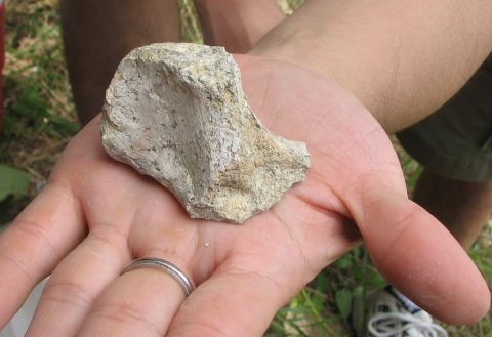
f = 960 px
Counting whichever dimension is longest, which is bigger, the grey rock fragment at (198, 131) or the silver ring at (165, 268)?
the grey rock fragment
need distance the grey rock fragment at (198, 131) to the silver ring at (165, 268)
5.0 cm
